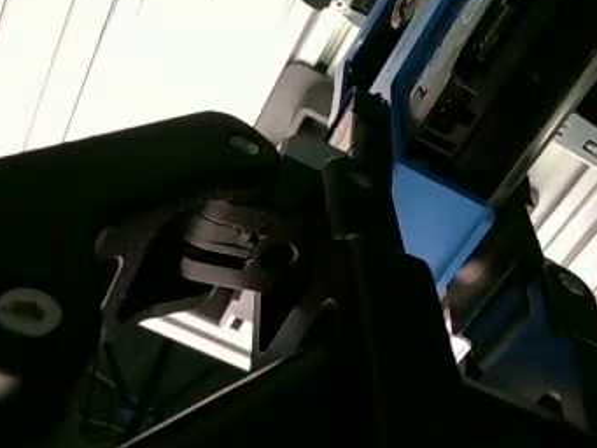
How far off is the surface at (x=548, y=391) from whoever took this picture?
Around 9.7 centimeters.
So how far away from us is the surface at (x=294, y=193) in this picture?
Around 11.3 centimeters.
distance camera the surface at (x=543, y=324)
Around 10.7 centimeters.
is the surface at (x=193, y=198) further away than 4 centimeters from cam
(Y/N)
Y.
